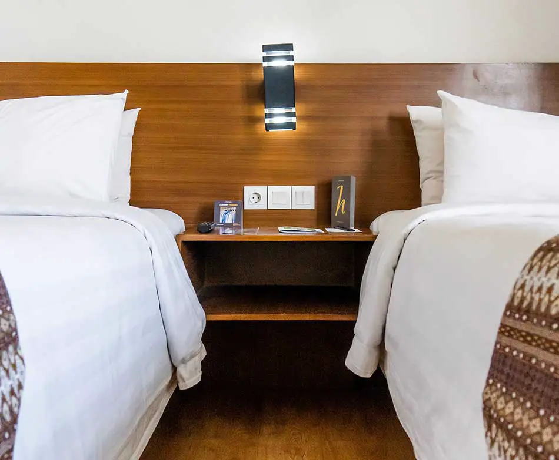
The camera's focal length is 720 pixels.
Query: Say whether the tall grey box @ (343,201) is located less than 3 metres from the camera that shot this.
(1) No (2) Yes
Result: (2) Yes
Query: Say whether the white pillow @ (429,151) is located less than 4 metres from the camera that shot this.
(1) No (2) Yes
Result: (2) Yes
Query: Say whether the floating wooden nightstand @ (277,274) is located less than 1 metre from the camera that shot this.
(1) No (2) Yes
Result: (1) No
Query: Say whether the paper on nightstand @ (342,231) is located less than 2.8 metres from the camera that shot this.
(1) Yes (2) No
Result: (1) Yes
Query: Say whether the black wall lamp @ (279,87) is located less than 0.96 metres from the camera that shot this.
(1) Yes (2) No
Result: (2) No
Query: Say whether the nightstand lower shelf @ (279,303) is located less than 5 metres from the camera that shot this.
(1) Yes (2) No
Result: (1) Yes
